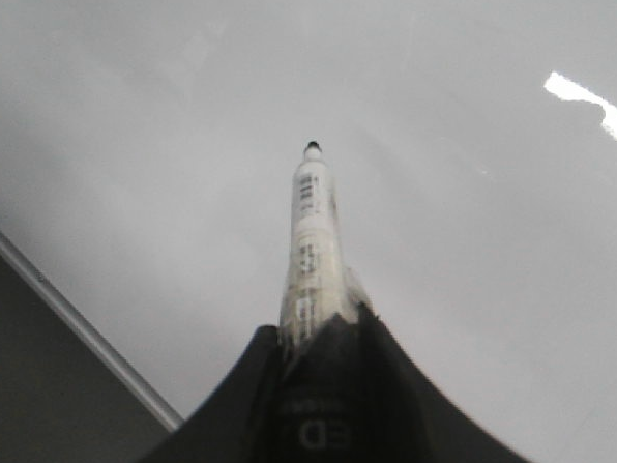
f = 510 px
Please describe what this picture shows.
A dark gripper holds a white, marker-like object with a black tip in front of a pale, shiny surface that has a narrow strip along its edge.
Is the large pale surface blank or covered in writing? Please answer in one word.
Blank
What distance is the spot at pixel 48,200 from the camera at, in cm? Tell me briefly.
Somewhere near 41.1 cm.
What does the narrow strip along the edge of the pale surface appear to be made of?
Grey metal
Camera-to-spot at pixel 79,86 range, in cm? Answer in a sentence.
I'd say 37.3 cm.
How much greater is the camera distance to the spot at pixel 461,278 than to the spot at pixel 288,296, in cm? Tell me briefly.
Looks like 15.2 cm.
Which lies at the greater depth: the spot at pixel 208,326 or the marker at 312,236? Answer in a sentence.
I think the spot at pixel 208,326.
